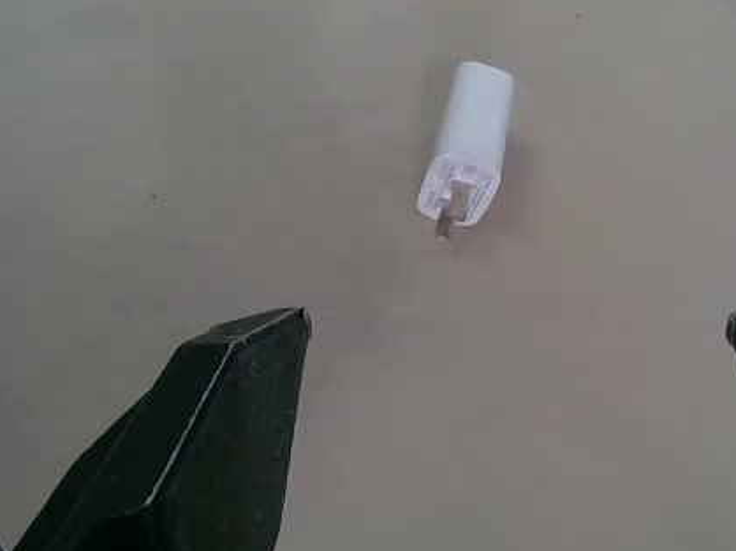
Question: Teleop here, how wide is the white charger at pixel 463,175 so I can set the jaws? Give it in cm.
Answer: 2.3 centimeters

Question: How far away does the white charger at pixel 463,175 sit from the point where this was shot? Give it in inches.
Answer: 9.3 inches

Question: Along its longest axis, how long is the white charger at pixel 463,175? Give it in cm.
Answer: 6.3 centimeters

